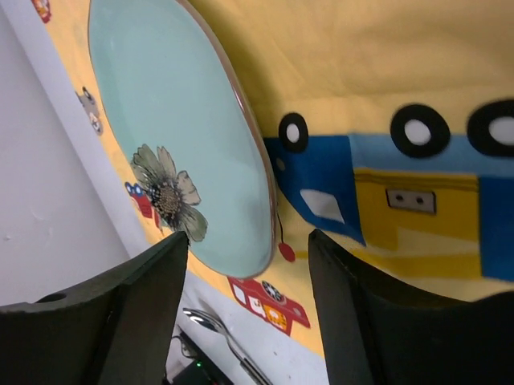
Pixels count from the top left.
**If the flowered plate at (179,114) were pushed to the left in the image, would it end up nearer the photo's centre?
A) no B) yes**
A

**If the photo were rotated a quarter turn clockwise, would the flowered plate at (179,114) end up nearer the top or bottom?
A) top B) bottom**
A

